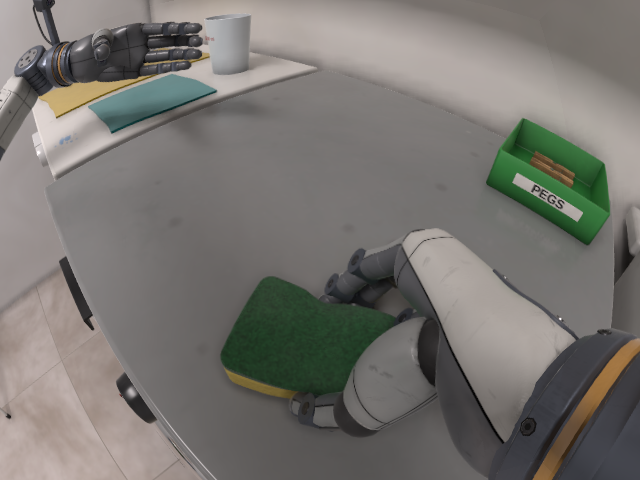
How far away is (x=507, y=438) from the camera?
0.054 m

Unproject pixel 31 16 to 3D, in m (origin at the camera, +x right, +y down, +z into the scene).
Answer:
(-1.017, -0.788, 0.616)

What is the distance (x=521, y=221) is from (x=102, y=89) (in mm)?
814

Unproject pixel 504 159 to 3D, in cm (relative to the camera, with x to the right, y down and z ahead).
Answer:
(20.5, -8.9, 31.3)

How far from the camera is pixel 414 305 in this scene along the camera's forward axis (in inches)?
4.54

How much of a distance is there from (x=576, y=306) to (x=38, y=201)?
165.3 cm

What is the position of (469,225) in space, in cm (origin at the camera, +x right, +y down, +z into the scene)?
(14.6, -1.4, 29.4)

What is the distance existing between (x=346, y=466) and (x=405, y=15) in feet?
2.048

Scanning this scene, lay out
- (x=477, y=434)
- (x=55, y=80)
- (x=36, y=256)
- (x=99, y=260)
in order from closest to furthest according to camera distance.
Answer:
(x=477, y=434)
(x=99, y=260)
(x=55, y=80)
(x=36, y=256)

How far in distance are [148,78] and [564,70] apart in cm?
79.9

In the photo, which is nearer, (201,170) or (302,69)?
(201,170)

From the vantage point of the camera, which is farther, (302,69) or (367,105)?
(302,69)

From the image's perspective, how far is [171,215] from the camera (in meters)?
0.283

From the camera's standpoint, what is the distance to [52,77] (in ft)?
0.923

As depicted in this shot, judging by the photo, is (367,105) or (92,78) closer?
(92,78)

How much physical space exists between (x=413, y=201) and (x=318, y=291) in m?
0.146

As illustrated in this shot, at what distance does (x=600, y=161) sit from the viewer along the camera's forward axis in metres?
0.343

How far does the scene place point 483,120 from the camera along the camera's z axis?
1.590 feet

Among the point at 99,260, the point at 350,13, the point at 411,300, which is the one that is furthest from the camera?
the point at 350,13

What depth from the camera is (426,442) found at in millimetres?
158

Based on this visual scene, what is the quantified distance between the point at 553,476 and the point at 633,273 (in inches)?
16.51

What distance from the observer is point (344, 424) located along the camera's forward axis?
0.359 feet

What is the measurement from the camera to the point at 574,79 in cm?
33.6
